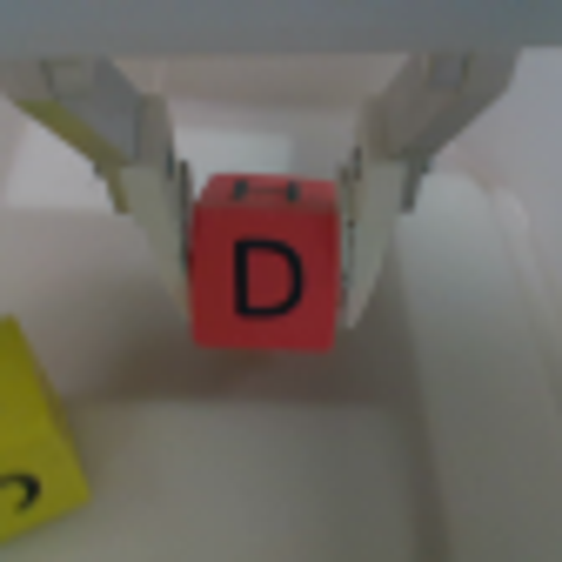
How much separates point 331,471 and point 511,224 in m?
0.12

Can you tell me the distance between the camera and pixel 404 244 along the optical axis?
0.23m

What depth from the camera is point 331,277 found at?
0.534 feet

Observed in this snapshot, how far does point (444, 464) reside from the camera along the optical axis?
174 millimetres

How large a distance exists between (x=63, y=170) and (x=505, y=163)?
0.15m

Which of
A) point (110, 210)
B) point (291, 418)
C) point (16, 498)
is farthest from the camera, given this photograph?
point (110, 210)

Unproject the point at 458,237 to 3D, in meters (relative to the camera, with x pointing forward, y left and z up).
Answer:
(0.232, -0.056, 0.015)

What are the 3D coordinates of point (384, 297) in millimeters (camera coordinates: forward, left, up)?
(210, -29, -5)

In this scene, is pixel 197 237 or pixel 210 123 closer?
pixel 197 237

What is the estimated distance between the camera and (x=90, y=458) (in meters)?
0.17

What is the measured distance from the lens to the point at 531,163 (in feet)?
0.80

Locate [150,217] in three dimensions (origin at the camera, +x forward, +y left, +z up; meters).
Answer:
(0.153, 0.030, 0.014)

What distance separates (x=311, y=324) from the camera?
167 mm

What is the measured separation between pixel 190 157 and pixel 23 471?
14.0cm

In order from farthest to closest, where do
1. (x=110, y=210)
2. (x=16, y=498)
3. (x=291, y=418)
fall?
(x=110, y=210) > (x=291, y=418) > (x=16, y=498)

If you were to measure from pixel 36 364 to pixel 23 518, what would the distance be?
0.03 m

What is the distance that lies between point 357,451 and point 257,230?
0.06 meters

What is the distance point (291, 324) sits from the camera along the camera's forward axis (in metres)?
0.17

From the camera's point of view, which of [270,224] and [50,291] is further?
[50,291]

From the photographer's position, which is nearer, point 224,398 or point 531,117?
point 224,398

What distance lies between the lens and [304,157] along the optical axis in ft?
0.84

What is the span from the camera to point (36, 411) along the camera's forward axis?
137 mm

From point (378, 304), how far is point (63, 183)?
11.2 centimetres
